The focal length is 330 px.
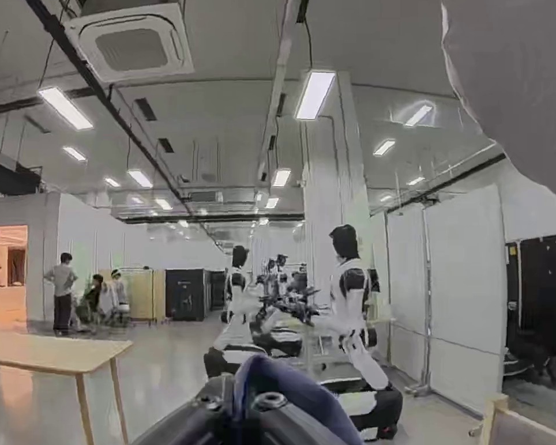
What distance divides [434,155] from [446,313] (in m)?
7.026

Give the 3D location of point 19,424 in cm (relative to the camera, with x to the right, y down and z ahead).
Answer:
(-211.1, 166.8, 176.4)

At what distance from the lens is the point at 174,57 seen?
2788mm

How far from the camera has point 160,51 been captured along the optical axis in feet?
8.748

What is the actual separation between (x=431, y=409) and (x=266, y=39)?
5.656m

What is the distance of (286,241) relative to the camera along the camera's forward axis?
8596 mm

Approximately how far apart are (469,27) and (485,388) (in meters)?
2.364

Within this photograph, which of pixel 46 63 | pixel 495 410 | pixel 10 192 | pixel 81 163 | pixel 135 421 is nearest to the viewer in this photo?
pixel 495 410

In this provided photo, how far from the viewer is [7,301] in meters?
5.464

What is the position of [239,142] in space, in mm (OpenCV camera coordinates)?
(-1006, -2162, 8622)

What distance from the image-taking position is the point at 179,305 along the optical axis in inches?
292.80

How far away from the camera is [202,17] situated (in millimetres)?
4454

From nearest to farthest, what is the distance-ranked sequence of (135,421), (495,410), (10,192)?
(495,410) < (135,421) < (10,192)

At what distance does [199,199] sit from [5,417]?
7.256m

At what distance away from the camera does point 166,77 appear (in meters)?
5.915

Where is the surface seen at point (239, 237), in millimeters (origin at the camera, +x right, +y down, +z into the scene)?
(-1013, 397, 8488)

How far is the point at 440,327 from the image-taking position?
104.31 inches

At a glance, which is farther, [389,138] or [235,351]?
[389,138]

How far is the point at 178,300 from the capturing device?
7.457m

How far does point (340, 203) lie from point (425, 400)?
386.9 cm

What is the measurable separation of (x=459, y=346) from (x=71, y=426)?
10.856ft

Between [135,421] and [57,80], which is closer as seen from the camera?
[135,421]

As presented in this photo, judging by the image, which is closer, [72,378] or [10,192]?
[72,378]
